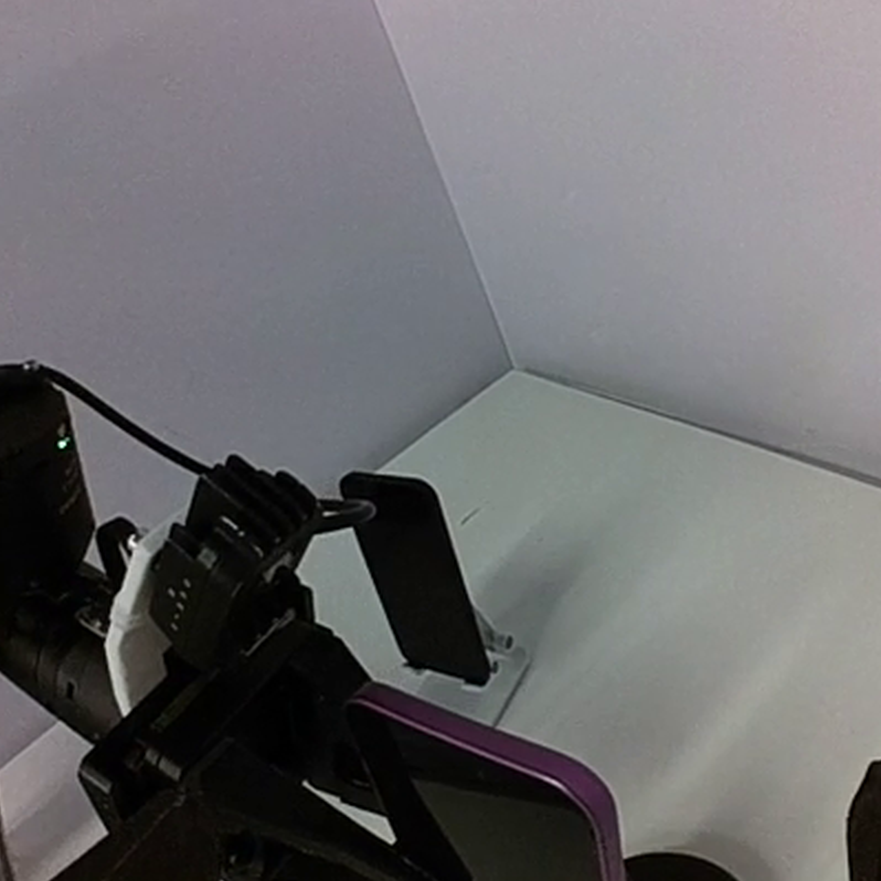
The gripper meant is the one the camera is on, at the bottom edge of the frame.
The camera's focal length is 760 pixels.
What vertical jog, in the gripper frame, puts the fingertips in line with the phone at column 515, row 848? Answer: 6.5 centimetres down.
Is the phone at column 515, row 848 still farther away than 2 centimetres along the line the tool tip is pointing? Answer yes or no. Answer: Yes.
